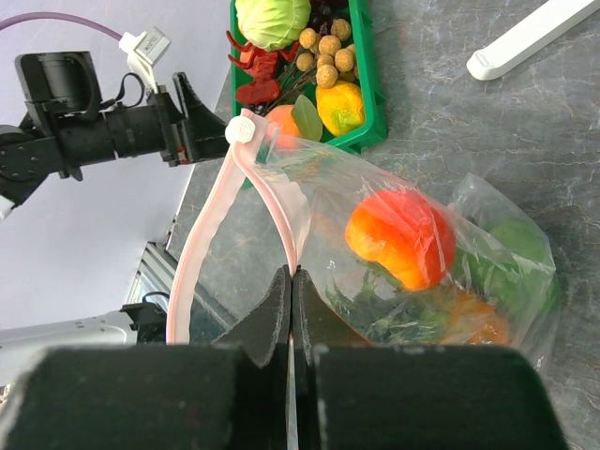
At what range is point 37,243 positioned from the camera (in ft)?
2.276

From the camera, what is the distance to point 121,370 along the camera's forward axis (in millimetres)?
33

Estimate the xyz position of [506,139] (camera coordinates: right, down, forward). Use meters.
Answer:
(0.215, -0.089, 0.376)

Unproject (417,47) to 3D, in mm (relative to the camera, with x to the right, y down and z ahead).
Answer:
(151, -226, 461)

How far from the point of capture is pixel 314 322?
0.294 feet

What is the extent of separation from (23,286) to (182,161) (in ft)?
1.685

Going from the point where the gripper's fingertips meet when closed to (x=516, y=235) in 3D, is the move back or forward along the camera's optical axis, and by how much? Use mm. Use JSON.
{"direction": "forward", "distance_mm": 183}

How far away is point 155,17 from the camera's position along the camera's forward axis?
68.2cm

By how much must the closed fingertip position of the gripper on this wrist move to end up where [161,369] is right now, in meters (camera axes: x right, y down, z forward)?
(-0.010, -0.008, -0.116)

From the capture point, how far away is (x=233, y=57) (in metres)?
0.615

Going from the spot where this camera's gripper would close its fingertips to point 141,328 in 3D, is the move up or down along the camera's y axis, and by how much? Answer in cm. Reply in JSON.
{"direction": "down", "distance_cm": 12.7}

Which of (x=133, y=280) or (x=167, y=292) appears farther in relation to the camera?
(x=133, y=280)

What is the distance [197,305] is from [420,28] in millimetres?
559

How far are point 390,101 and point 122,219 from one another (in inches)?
23.92

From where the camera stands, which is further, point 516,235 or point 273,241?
point 273,241

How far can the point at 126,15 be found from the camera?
2.134ft

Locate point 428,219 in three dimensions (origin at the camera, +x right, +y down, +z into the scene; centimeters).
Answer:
(9.0, -0.4, 25.2)

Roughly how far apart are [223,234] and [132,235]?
0.283 m

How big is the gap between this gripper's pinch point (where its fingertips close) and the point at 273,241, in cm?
42.9

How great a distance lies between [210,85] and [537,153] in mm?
659

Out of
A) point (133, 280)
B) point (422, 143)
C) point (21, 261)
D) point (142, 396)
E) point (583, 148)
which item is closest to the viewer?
point (142, 396)

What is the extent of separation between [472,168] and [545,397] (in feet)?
1.331

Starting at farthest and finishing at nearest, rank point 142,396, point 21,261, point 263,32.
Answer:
point 21,261
point 263,32
point 142,396

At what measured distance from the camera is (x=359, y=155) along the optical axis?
1.616ft

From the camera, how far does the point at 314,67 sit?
0.497 meters

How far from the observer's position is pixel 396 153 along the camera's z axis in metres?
0.458

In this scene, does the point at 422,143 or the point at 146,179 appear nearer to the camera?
the point at 422,143
